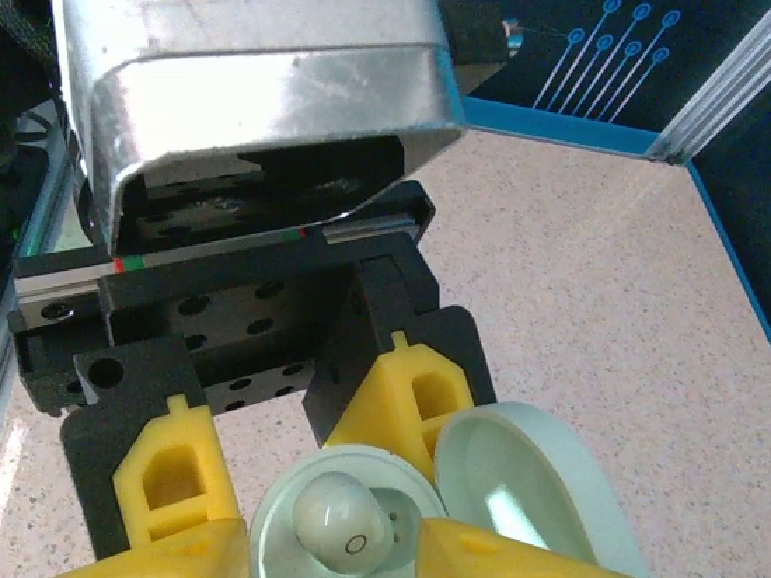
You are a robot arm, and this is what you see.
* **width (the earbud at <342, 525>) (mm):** 19
